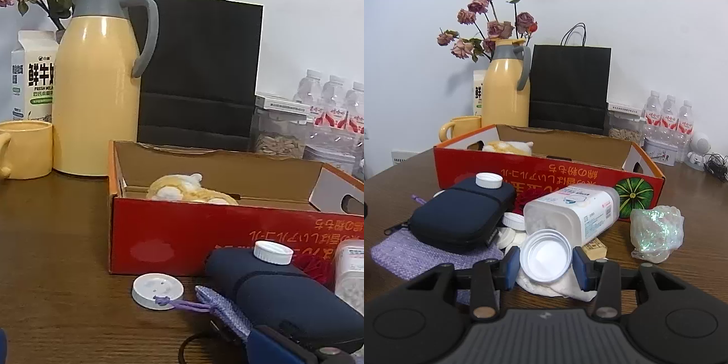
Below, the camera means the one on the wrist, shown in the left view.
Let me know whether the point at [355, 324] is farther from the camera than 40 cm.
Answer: no
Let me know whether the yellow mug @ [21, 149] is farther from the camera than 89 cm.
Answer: no
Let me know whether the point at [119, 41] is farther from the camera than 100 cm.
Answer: no
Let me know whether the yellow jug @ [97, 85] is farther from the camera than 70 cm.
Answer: no
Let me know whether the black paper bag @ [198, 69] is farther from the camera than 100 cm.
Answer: no
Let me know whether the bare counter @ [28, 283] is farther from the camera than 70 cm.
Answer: no
